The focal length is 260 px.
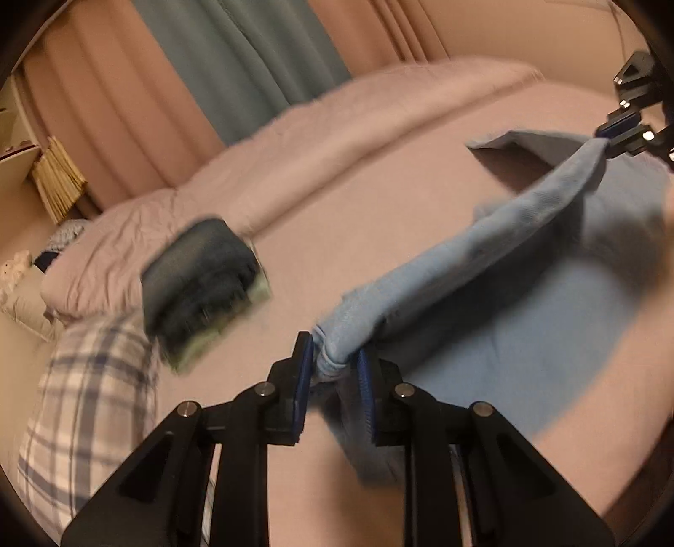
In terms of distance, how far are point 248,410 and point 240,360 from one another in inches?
10.92

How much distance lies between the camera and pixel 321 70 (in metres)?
0.995

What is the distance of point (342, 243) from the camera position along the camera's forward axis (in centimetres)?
38.9

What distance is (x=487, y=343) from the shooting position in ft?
0.630

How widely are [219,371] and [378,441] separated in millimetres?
315

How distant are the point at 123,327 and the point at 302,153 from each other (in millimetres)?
547

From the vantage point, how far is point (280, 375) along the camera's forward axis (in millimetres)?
88

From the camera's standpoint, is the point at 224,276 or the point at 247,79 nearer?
the point at 224,276

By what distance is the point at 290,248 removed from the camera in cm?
44.7

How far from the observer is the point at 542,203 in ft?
0.403

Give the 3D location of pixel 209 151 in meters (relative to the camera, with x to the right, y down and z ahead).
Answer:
(-0.599, -0.585, 1.012)

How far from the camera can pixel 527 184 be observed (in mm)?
297

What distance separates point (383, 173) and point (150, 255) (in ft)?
2.008

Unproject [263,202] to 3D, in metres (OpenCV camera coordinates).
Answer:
(-0.153, -0.153, 0.512)

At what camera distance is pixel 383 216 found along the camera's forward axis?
39.4cm

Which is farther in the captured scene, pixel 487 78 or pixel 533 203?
pixel 487 78

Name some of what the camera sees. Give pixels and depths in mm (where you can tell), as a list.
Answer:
- dark folded garment (198, 278): 338 mm
- pink bed (337, 211): 463 mm
- rolled pink duvet (358, 126): 547 mm
- plaid pillow (84, 400)

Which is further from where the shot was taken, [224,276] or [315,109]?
[315,109]
